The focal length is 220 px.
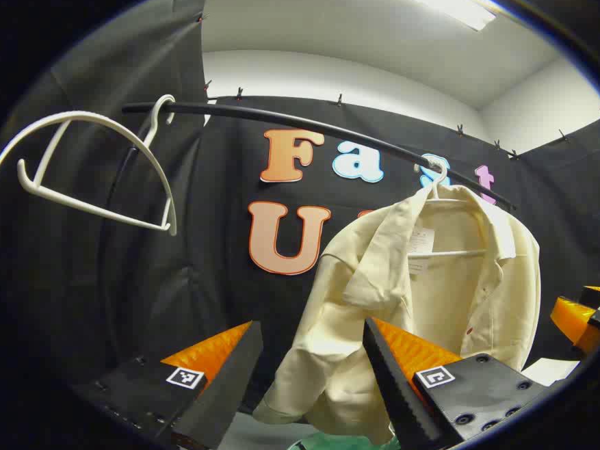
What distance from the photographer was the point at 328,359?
0.242 meters

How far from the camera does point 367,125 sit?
3.068ft

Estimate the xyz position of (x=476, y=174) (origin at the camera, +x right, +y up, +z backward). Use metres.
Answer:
(0.875, 0.286, -0.802)

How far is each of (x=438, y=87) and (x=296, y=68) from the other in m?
1.554

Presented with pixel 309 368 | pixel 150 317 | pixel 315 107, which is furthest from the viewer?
pixel 315 107

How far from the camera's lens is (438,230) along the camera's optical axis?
0.304 meters

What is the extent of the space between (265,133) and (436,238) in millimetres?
858

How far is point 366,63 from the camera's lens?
1.572 m

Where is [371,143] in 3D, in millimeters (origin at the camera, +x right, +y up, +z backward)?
(102, 133, -284)

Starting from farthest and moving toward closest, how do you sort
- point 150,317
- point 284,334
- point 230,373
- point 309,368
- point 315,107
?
point 315,107 > point 284,334 > point 150,317 > point 309,368 > point 230,373

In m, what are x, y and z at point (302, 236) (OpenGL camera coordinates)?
(0.010, -0.050, -0.808)

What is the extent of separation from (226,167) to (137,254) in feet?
1.774

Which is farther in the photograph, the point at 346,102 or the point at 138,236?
the point at 346,102

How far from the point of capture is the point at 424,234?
1.008 feet

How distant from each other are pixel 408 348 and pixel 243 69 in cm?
208.9

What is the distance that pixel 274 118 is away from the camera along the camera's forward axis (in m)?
0.247

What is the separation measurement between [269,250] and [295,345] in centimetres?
54.9

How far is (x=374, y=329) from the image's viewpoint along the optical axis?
4.82 inches

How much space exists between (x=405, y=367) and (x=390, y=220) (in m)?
0.267

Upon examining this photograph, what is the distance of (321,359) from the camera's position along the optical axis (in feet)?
0.799

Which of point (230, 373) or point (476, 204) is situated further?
point (476, 204)

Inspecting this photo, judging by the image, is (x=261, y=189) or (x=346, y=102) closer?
(x=261, y=189)

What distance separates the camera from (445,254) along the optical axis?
0.937ft
